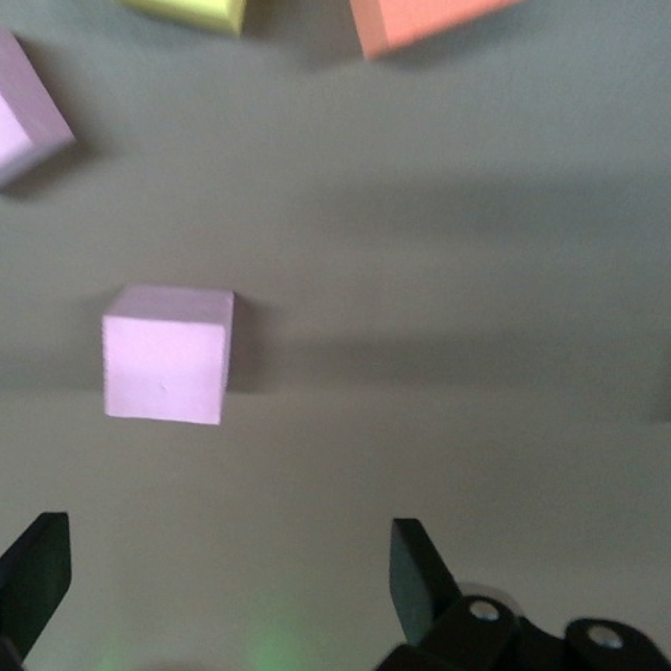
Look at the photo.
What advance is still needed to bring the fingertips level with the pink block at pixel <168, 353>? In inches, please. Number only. 4.9
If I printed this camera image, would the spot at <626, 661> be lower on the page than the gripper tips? yes
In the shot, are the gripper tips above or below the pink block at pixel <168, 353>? below
